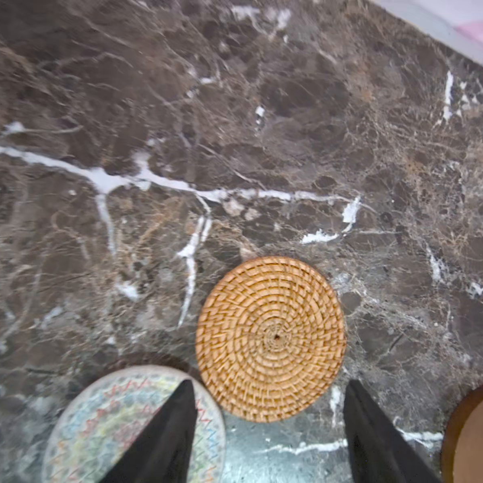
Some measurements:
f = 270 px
how wide the tan rattan coaster at (271,324) is in cm? Digits only.
10.5
What is the distance between the camera and the tan rattan coaster at (271,324) in cm? Digits only.
18.9
